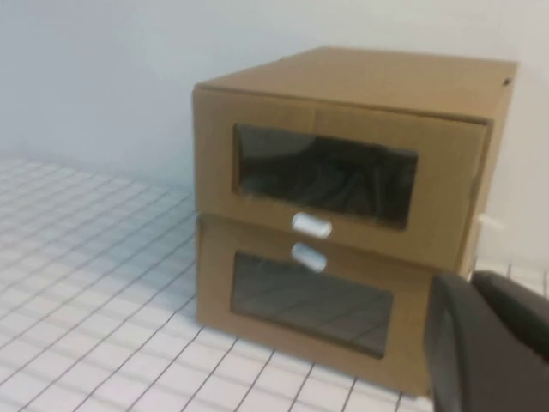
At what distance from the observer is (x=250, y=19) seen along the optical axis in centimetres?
86.8

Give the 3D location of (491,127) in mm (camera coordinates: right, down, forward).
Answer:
(175, -70, 406)

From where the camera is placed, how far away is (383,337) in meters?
0.522

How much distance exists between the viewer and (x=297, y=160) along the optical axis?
19.69 inches

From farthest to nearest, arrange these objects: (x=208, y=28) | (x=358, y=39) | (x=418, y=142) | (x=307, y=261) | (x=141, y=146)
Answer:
(x=141, y=146), (x=208, y=28), (x=358, y=39), (x=307, y=261), (x=418, y=142)

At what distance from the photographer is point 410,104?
445 millimetres

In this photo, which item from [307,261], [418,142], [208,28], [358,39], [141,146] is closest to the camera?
[418,142]

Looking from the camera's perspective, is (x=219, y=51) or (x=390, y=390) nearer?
(x=390, y=390)

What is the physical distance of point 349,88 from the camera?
1.657 ft

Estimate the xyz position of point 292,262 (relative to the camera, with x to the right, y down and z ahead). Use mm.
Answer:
(28, 47, 544)

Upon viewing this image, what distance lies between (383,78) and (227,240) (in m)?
0.243

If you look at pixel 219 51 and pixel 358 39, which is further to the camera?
pixel 219 51

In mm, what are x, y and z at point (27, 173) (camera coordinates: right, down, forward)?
(-518, -94, 1133)

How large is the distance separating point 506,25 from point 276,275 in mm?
460

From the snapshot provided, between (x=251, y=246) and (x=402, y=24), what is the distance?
42.5cm

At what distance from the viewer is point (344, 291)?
0.530 metres

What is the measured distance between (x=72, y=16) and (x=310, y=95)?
2.519 feet

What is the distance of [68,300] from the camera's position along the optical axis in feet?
2.249

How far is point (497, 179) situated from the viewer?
2.513 ft

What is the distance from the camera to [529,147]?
28.76 inches

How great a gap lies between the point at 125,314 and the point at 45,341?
9.6 cm

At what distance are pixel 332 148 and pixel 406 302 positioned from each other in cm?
16.3

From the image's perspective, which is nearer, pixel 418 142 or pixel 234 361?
pixel 418 142
